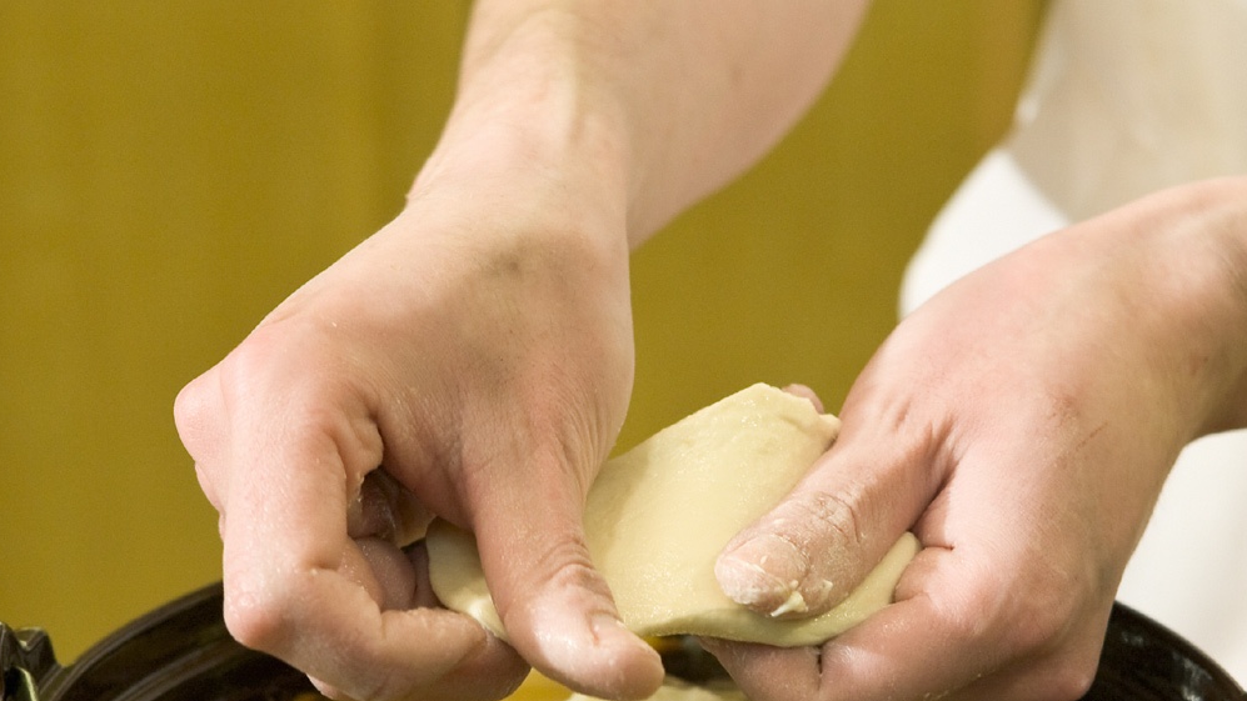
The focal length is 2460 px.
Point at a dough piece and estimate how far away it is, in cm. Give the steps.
Pixel: (691, 524)
Edge pixels: (432, 581), (912, 537)
Size in the image = √((912 - 432)² + (581 - 537)²) = 482 px
Actual size ≈ 10.9 cm
Distance = focal length · actual size / size in the image = 2460 · 10.9 / 482 = 55.6 cm
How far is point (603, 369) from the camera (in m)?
0.58
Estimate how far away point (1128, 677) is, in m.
0.59
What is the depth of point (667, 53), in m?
0.71
